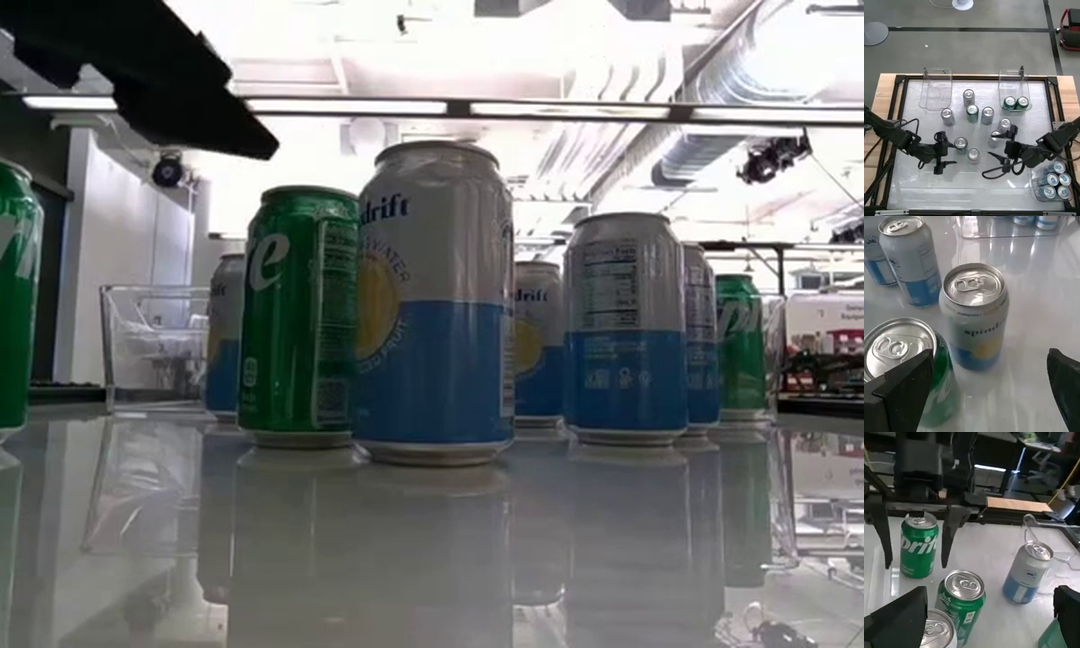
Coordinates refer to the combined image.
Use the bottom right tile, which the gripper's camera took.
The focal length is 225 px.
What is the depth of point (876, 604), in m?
0.38
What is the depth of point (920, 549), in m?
0.39
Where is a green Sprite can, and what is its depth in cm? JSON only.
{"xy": [918, 545], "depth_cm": 38.4}
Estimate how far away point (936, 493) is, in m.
0.29
